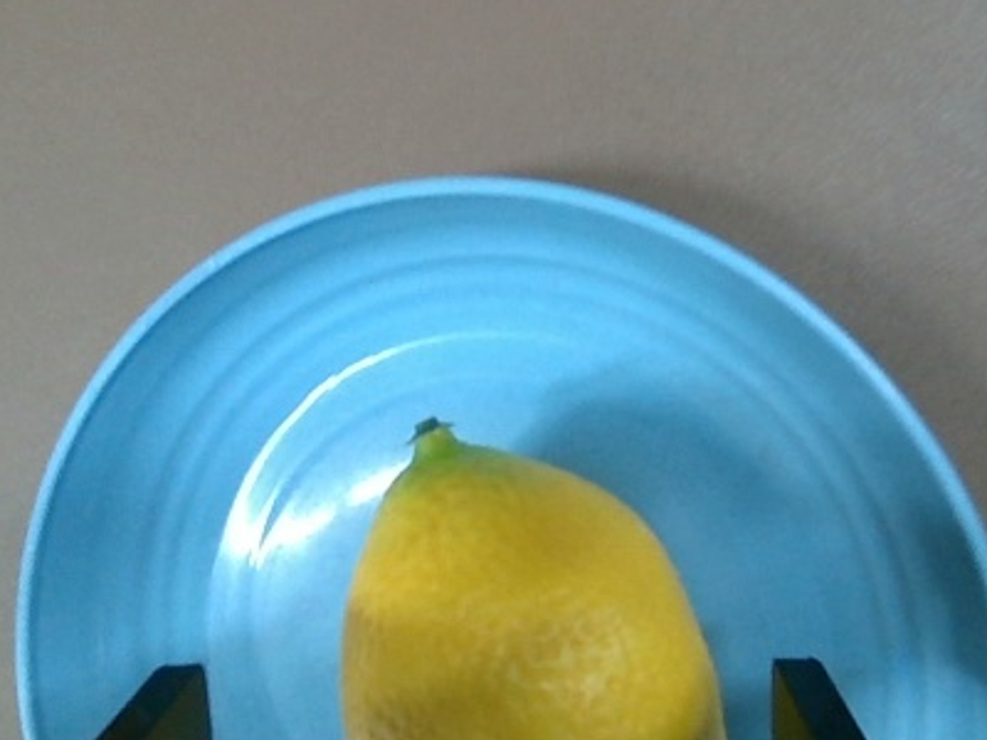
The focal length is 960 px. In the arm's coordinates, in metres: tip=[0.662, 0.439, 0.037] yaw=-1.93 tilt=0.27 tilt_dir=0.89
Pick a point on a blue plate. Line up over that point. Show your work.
Blue plate: at (590, 336)
Going straight down, the gripper lands at: (493, 674)
Offset right in the image ≈ 0.015 m
Offset up in the image ≈ 0.057 m
Image right, in the arm's axes = (cos(yaw), sin(yaw)) = (cos(-1.93), sin(-1.93)) = (-0.352, -0.936)
Image up, in the arm's axes = (-sin(yaw), cos(yaw)) = (0.936, -0.352)
Move = offset right · image right + offset up · image up = 0.015 · (-0.352, -0.936) + 0.057 · (0.936, -0.352) = (0.048, -0.034) m
Target = tip + move = (0.662, 0.439) + (0.048, -0.034) = (0.710, 0.405) m
Distance to move = √(0.048² + (-0.034)²) = 0.059 m
Lined up before moving (within 0.02 m)? 0.059 ≥ 0.02, so no
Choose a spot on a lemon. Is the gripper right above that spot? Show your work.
Lemon: at (536, 728)
Going straight down, the gripper lands at: (493, 674)
Offset right in the image ≈ 0.016 m
Offset up in the image ≈ 0.005 m (measured parallel to the ground, though from here the point appears below the landing spot)
Image right, in the arm's axes = (cos(yaw), sin(yaw)) = (cos(-1.93), sin(-1.93)) = (-0.352, -0.936)
Image up, in the arm's axes = (-sin(yaw), cos(yaw)) = (0.936, -0.352)
Move = offset right · image right + offset up · image up = 0.016 · (-0.352, -0.936) + 0.005 · (0.936, -0.352) = (-0.001, -0.017) m
Target = tip + move = (0.662, 0.439) + (-0.001, -0.017) = (0.661, 0.422) m
Distance to move = √((-0.001)² + (-0.017)²) = 0.017 m
Lined up (within 0.02 m)? 0.017 < 0.02, so yes
